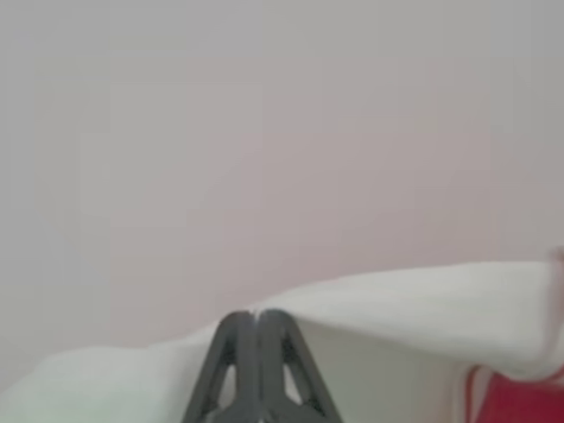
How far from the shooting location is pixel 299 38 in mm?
302

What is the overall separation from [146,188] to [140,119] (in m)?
0.035

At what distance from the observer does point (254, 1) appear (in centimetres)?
29.3

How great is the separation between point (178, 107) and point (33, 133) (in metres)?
0.070

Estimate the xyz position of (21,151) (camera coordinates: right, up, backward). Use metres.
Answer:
(-0.120, 0.028, -0.265)

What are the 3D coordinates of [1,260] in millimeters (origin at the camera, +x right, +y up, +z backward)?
(-132, -23, -268)

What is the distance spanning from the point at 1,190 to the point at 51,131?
0.036 metres

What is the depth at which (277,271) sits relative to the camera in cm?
33.6

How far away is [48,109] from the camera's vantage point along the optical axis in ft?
0.872

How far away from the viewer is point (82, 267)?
286 mm

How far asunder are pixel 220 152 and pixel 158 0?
0.259ft

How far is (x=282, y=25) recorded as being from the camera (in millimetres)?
298

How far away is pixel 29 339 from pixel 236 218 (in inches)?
4.79

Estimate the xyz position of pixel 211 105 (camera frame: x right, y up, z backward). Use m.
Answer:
(-0.037, 0.054, -0.302)

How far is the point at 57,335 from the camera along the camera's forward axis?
0.937ft

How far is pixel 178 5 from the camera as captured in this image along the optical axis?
28.2cm

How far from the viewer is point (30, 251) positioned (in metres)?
0.273

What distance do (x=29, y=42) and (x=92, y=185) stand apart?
0.070m
